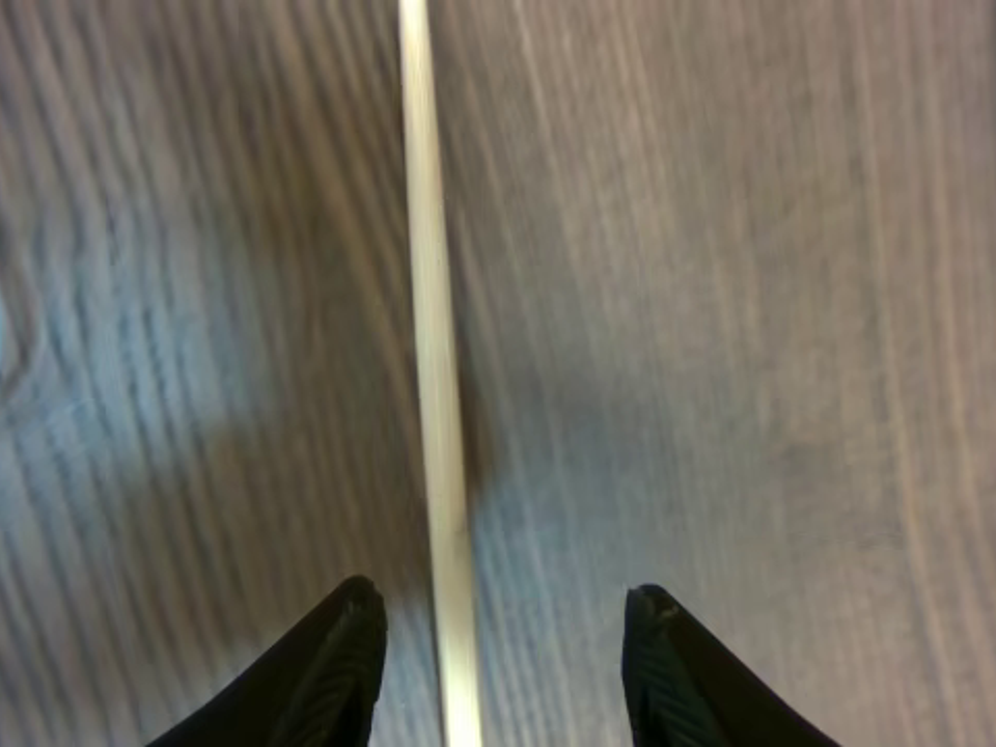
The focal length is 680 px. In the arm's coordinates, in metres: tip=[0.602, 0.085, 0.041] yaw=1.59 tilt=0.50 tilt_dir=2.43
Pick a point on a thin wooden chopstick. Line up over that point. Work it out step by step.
Thin wooden chopstick: pixel (432, 301)
Where the gripper would land: (429, 525)
Error right in the image: about 0.001 m
Error up in the image: about 0.044 m
Image right, in the arm's axes = (cos(yaw), sin(yaw)) = (cos(1.59), sin(1.59)) = (-0.019, 1.000)
Image up, in the arm's axes = (-sin(yaw), cos(yaw)) = (-1.000, -0.019)
Move = error right * image right + error up * image up = 0.001 * (-0.019, 1.000) + 0.044 * (-1.000, -0.019) = (-0.044, 0.000) m
Goal = tip + move = (0.602, 0.085) + (-0.044, 0.000) = (0.558, 0.085) m
Length of the move = sqrt((-0.044)^2 + 0.000^2) = 0.044 m
Lined up before the move (within 0.02 m)? 0.044 >= 0.02, so no
